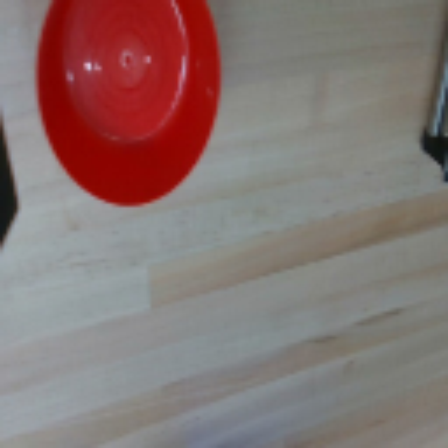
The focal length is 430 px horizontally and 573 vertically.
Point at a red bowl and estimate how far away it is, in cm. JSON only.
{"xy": [127, 92], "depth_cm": 32.1}
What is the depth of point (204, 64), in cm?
31.2
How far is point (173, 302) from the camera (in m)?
0.404
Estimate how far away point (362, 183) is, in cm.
43.7
